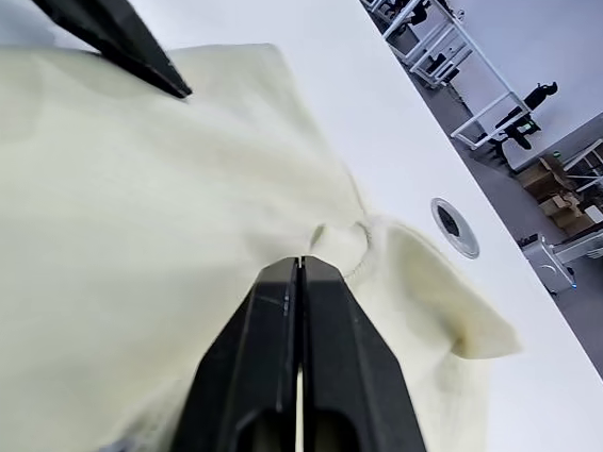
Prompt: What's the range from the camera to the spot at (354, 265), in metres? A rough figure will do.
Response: 0.14

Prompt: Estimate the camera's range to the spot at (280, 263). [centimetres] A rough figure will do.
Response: 10

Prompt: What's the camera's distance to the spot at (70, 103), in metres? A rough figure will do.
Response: 0.11

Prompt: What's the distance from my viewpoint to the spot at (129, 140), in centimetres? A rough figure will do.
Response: 12

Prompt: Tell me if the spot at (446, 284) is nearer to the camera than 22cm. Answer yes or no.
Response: Yes

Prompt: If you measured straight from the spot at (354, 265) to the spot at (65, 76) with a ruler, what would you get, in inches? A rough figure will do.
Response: 5

